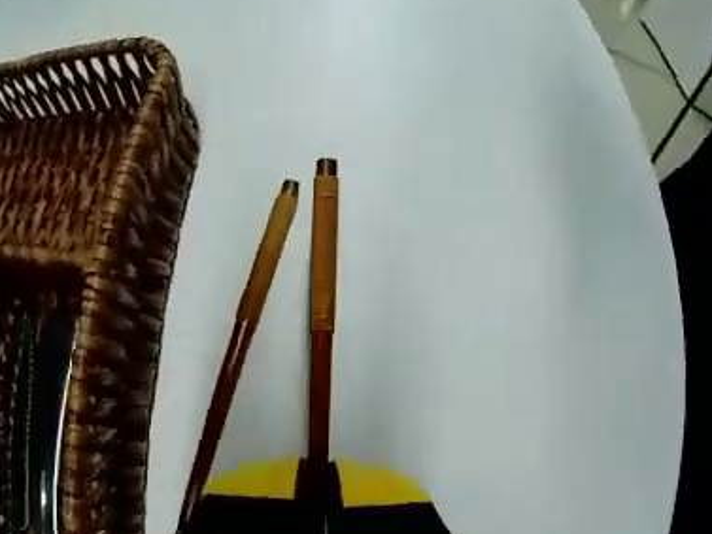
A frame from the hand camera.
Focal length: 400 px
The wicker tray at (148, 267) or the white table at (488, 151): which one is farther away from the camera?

The white table

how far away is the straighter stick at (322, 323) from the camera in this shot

6 in

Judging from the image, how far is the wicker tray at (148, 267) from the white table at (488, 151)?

7 in

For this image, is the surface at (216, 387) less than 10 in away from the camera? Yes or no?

Yes

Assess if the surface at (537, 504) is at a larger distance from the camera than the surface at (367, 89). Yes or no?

No

